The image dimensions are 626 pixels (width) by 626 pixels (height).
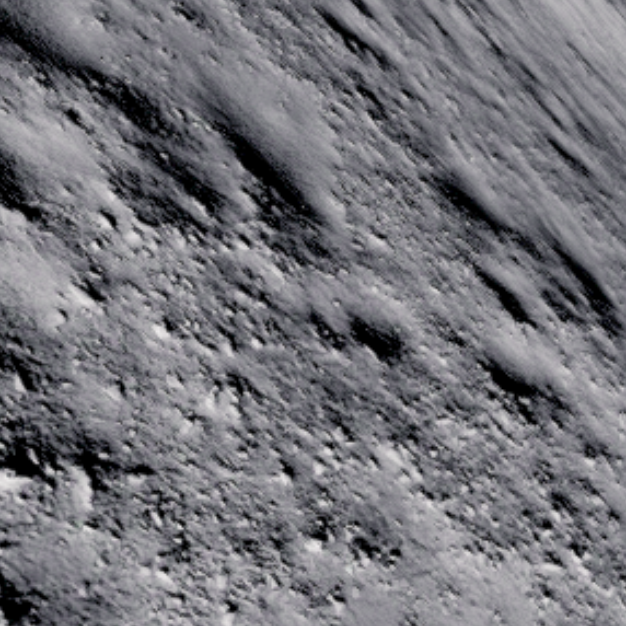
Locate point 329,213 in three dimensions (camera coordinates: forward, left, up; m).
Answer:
(5.00, -0.14, 0.68)

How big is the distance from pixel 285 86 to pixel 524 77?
6.50 metres

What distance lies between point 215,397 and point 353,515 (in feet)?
2.91

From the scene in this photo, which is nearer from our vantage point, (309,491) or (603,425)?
(309,491)

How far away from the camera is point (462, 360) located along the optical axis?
16.0 feet

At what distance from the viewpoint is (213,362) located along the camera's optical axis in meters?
3.48

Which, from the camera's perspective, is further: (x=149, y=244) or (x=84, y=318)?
(x=149, y=244)

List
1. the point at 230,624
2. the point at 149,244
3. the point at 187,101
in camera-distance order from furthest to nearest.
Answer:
the point at 187,101 > the point at 149,244 > the point at 230,624

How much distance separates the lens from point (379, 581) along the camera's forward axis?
3227 millimetres

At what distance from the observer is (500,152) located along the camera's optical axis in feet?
26.6

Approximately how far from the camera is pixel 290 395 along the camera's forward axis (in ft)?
12.0

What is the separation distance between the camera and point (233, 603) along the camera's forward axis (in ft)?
8.96

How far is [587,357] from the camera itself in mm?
6210

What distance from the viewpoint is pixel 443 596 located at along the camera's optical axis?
3.40 metres

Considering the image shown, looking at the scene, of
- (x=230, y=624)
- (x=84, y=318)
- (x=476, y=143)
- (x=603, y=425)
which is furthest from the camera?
(x=476, y=143)

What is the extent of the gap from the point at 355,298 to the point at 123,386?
6.14 feet

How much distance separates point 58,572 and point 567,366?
4626 mm

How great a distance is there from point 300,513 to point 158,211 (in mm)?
1800

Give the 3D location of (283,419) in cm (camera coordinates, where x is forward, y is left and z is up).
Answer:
(352, 13, -55)

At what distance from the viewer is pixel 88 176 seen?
377cm

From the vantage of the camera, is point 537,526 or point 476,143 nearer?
point 537,526

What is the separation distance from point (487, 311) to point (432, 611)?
2.82 meters

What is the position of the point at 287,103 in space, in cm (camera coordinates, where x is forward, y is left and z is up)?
(561, 16, 159)
